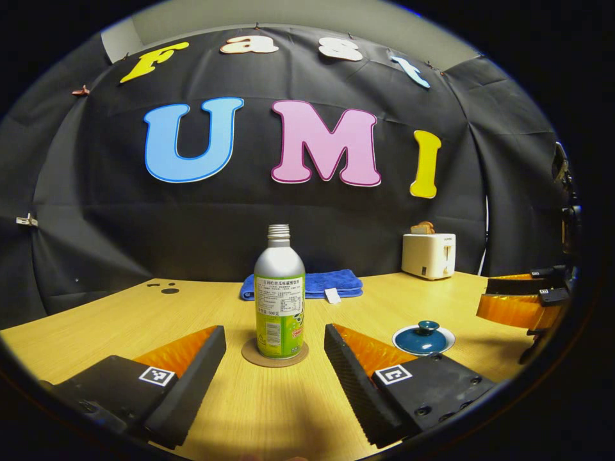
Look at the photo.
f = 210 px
The distance from the camera to the wooden table at pixel 120,326 comes out to 20.1cm.
The distance from the camera to the round brown coaster at pixel 252,356 comes out to 20.7cm.
The distance from the camera to the white toaster at pixel 428,255 comes out to 56.4cm.
The distance from the camera to point 402,173 comes out to 61.4cm.
The distance from the camera to point 328,212 comes out to 58.7cm.
The distance from the camera to point 291,288 comes out to 21.0cm.
Going straight from the wooden table at pixel 120,326 to the white toaster at pixel 428,255 covers 79.4cm.
The distance between the lens and point 360,258 is 64.4cm.
